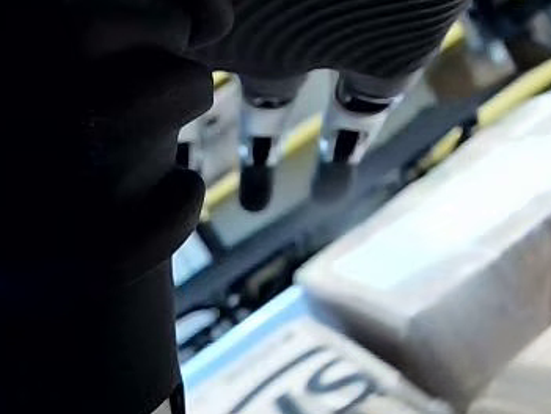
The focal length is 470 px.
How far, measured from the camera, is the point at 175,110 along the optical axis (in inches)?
2.53

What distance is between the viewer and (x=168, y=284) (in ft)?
0.23

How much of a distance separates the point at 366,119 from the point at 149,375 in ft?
0.39

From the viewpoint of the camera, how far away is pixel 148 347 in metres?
0.07

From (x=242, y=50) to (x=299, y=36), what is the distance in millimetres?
11

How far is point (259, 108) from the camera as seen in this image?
16.0cm

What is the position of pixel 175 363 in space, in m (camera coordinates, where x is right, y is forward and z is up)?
(-0.017, 0.077, -0.027)

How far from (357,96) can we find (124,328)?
108 mm

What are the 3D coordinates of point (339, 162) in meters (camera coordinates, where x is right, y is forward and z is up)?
(0.022, 0.180, 0.016)

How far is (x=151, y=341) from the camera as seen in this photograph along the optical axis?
6.8 centimetres

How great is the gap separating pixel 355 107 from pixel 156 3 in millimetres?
108

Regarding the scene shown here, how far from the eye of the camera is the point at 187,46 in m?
0.07

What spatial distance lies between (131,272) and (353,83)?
0.10 metres

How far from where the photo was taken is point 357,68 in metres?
0.11

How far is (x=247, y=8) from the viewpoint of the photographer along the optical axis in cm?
8.6

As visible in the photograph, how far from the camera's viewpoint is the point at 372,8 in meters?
0.09

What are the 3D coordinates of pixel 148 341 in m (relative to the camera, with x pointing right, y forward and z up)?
(-0.019, 0.067, -0.020)
